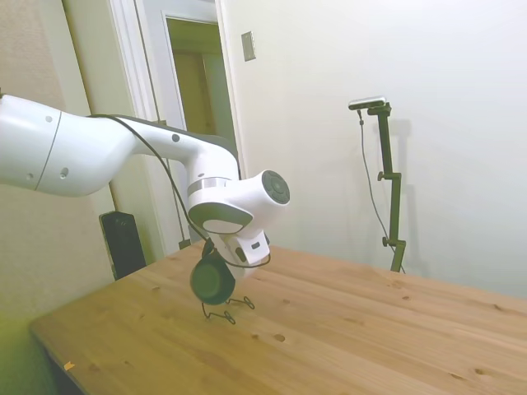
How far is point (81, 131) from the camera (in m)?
0.406
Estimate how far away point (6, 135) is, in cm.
35.6
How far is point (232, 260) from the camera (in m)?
0.705
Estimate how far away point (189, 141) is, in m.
0.565
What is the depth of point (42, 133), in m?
0.376
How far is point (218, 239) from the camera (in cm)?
71.9
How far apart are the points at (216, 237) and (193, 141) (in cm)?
24.3
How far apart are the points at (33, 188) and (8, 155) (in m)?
0.054
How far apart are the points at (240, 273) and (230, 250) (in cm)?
5.3
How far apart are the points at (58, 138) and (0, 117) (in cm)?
5.7
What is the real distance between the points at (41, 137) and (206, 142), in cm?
25.8
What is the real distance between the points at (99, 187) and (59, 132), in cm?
8.5
